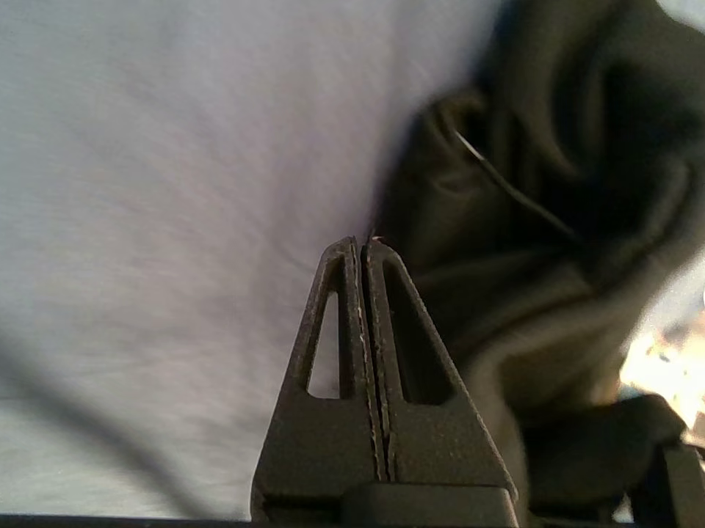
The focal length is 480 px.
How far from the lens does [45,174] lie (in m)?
0.141

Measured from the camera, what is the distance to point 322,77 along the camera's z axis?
20.6 cm

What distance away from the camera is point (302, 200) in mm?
220

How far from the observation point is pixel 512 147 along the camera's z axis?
271 mm

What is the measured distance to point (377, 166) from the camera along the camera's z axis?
0.820 feet

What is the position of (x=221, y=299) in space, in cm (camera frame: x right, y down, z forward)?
(-5.8, 1.6, 20.5)

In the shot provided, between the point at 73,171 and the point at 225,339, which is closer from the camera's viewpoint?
the point at 73,171

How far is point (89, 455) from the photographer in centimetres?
18.3

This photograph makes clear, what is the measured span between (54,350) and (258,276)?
8.7 centimetres

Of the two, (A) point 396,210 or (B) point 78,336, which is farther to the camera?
(A) point 396,210

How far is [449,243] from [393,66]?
0.301ft

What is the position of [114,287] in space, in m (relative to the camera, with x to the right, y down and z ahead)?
(-0.087, 0.008, 0.168)

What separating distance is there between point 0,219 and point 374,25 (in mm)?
167

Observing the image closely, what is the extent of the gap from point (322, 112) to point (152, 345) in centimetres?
12.4

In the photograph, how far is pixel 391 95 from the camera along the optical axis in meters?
0.237

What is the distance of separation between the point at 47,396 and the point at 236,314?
0.264 ft

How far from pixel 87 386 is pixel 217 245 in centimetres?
7.4

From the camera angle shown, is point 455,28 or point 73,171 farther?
point 455,28

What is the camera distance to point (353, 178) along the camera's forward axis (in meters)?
0.240

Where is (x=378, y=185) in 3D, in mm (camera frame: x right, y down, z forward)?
(13, -42, 256)

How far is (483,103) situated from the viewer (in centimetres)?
25.6
